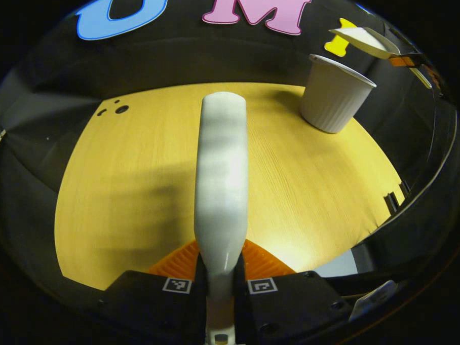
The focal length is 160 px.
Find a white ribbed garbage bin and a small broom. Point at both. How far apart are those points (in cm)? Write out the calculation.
White ribbed garbage bin: pixel (334, 100), depth: about 33.2 cm
Small broom: pixel (222, 173), depth: about 10.9 cm
Gap in the image plane: about 37.8 cm
Depth gap = 33.2 - 10.9 = 22.3 cm
Total distance = sqrt(gap in the image plane^2 + depth gap^2) = sqrt(37.8^2 + 22.3^2) = 43.9 cm
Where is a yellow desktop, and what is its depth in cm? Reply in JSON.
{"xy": [141, 183], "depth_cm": 30.0}
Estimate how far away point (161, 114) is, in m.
0.45
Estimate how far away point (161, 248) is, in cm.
22.4
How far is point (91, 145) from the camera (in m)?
0.36
